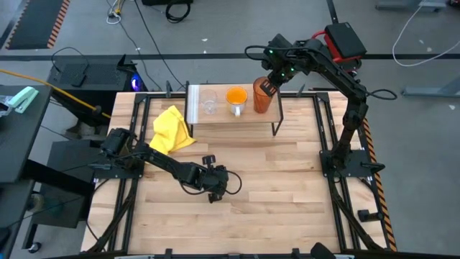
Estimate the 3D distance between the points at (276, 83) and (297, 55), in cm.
17.7
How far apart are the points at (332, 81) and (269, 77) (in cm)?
22.6
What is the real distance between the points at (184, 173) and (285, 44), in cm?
50.6
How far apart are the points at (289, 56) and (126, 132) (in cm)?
53.3
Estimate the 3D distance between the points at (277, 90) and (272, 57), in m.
0.109
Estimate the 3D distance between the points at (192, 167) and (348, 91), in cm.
53.3
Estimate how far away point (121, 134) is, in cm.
68.3
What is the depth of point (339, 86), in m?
0.656
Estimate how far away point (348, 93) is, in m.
0.659
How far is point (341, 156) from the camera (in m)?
0.899
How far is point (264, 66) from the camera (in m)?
0.768
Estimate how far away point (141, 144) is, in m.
0.671
